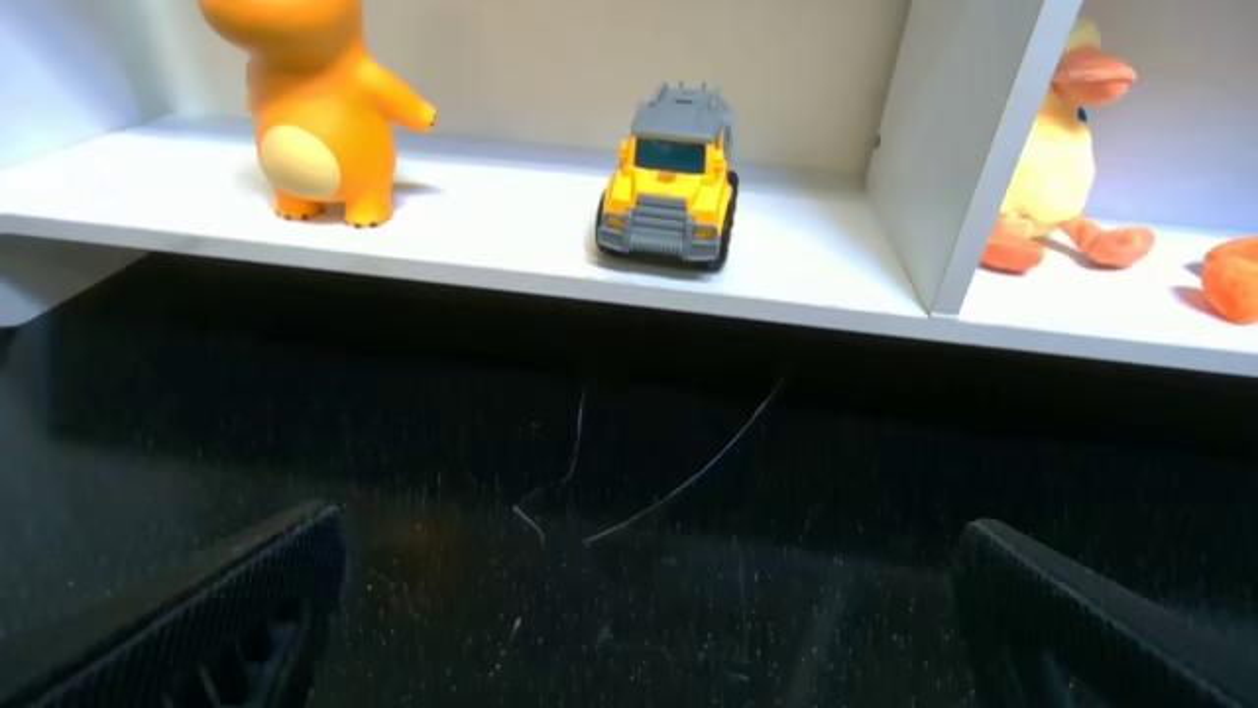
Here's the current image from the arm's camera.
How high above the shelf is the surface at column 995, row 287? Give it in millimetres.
0

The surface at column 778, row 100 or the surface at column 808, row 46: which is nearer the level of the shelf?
surface at column 778, row 100

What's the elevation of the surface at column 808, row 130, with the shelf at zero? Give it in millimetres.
26

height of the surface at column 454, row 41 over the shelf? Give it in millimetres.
64

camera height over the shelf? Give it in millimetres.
146

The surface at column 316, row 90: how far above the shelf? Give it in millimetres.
69

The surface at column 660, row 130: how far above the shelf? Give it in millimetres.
64

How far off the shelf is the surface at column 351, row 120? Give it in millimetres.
55

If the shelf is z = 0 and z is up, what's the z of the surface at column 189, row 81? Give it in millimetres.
23

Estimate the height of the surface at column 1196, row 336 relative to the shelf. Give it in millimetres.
0

